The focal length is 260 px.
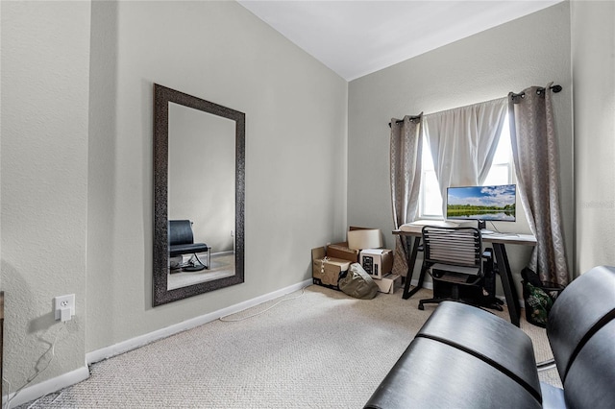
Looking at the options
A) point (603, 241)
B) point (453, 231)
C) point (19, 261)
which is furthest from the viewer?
point (453, 231)

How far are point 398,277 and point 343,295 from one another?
73 centimetres

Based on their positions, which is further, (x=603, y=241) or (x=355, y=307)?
(x=355, y=307)

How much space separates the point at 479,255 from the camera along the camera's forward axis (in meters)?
2.19

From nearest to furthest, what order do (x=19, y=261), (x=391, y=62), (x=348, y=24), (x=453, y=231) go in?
(x=19, y=261) < (x=453, y=231) < (x=348, y=24) < (x=391, y=62)

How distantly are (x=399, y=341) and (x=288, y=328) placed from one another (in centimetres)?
86

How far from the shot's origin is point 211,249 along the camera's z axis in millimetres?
2252

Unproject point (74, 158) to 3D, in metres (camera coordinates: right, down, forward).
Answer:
(-1.33, -0.26, 1.47)

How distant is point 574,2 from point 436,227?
2284 millimetres

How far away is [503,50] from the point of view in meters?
2.68

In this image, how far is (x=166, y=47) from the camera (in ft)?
6.35

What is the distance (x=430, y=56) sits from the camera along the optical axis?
10.3ft

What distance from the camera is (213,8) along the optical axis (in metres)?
2.22

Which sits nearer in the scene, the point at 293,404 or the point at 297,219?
the point at 293,404

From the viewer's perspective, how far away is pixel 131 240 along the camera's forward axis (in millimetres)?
1763

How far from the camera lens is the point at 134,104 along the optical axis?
1771 mm

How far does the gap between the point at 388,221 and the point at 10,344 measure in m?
3.40

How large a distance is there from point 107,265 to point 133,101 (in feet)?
3.65

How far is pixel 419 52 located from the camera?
3.18 meters

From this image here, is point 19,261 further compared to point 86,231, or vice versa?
point 86,231

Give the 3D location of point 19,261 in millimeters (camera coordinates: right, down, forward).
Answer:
(-1464, 291, 1309)

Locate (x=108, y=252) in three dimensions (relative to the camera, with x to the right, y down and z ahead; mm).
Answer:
(-1291, 314, 1665)

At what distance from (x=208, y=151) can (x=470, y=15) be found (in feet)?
9.55
